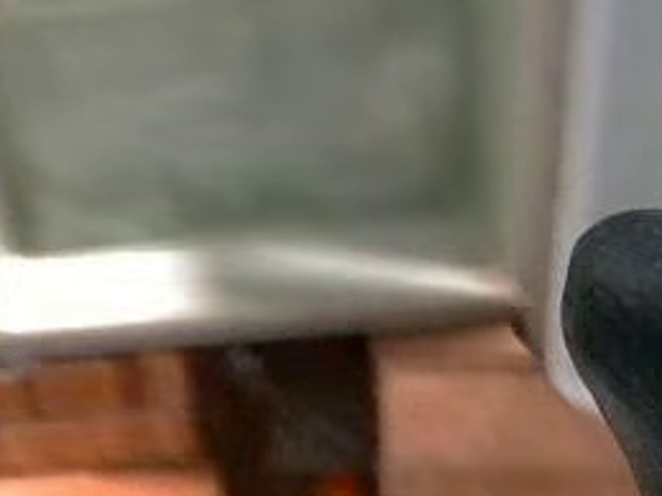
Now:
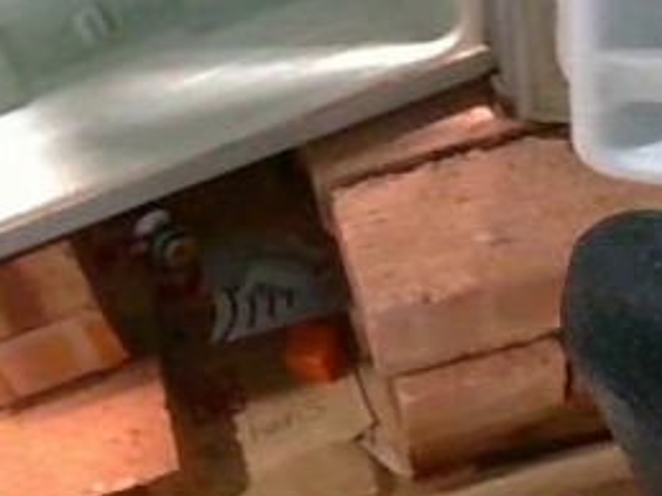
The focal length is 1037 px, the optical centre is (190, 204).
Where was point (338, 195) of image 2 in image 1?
[392, 374]
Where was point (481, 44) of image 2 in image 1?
[520, 292]
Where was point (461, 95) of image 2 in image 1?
[499, 325]
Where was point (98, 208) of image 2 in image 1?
[211, 334]
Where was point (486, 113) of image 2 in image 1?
[515, 343]
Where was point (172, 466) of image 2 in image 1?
out of view
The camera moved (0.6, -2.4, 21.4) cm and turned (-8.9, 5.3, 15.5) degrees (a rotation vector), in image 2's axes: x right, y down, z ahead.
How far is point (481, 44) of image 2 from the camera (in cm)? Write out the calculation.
In image 1: (520, 292)
Lens distortion: small
Without the rotation = (520, 292) rotated by (8.9, -5.3, -15.5) degrees = (409, 55)
Parallax in x = 409 − 481 = -72 px
Pixels from centre = 409 − 190 = 219 px
Depth = (focal length × move right − pixels from centre × move ahead) / parallax = (1037 × 0.6 − 219 × 21.4) / (-72) = (622.2 − 4686.6) / (-72) = -4064.4 / (-72) = 56.5 cm
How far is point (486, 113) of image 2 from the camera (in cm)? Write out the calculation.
In image 1: (515, 343)
Lens distortion: small
Without the rotation = (515, 343) rotated by (8.9, -5.3, -15.5) degrees = (416, 105)
Parallax in x = 416 − 486 = -70 px
Pixels from centre = 416 − 190 = 226 px
Depth = (focal length × move right − pixels from centre × move ahead) / parallax = (1037 × 0.6 − 226 × 21.4) / (-70) = (622.2 − 4836.4) / (-70) = -4214.2 / (-70) = 60.2 cm
